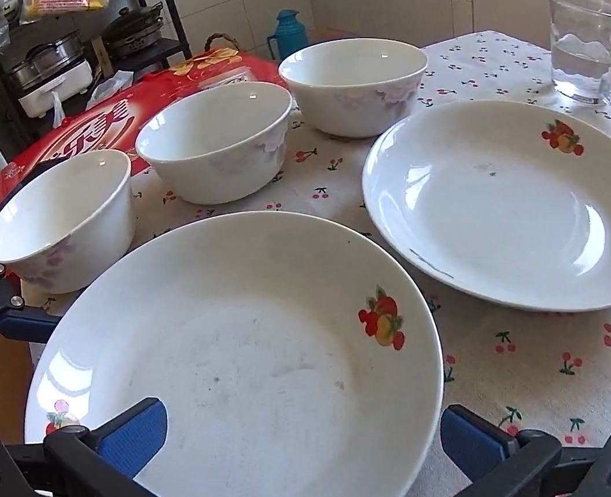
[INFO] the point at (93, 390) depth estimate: 0.18 meters
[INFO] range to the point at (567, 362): 0.17 meters
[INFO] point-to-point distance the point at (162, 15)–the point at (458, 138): 1.47 meters
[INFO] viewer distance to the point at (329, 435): 0.16 meters
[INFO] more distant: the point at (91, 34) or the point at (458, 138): the point at (91, 34)
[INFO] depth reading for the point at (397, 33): 1.44 meters
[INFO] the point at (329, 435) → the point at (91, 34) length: 1.59 meters
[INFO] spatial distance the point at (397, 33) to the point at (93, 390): 1.59 meters
